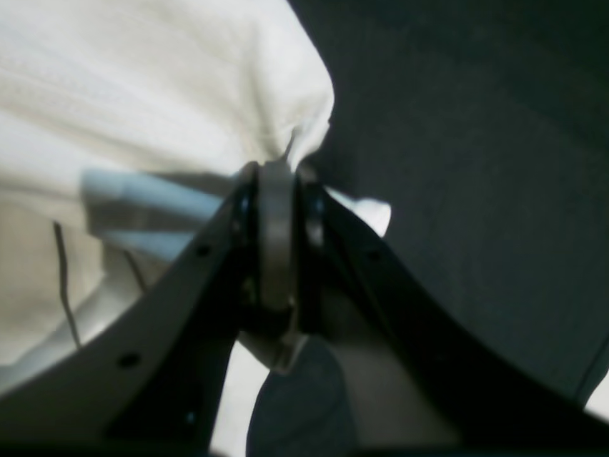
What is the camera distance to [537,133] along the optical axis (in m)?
0.194

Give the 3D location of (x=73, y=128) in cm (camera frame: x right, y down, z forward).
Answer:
(-7.3, -3.1, 11.9)

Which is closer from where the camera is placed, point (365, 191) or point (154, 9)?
point (154, 9)

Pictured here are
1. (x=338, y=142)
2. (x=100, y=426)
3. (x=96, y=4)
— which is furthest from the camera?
(x=338, y=142)

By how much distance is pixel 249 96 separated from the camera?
0.130 meters

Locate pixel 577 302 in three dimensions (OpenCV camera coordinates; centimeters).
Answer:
(15.8, 4.3, 23.6)

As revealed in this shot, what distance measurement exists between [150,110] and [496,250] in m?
0.176

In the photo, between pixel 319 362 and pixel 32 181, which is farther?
pixel 319 362

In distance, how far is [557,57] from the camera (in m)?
0.186

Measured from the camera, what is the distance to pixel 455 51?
16.8 cm

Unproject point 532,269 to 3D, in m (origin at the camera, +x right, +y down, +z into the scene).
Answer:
(0.122, 0.022, 0.218)

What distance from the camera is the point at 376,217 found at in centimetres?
17.4

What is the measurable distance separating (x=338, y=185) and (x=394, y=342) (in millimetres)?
112

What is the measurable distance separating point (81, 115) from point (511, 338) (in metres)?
0.235

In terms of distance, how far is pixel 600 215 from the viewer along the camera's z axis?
0.223 metres

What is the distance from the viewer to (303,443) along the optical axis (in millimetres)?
201

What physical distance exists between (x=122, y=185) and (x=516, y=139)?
0.176 m

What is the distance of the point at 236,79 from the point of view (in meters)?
0.128

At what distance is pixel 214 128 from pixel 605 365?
0.941ft

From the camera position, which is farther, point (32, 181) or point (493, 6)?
point (493, 6)

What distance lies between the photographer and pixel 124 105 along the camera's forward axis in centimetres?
12.1

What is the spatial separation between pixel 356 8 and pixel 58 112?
0.112m

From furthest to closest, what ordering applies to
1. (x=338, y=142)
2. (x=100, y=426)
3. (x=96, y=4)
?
(x=338, y=142) > (x=96, y=4) > (x=100, y=426)
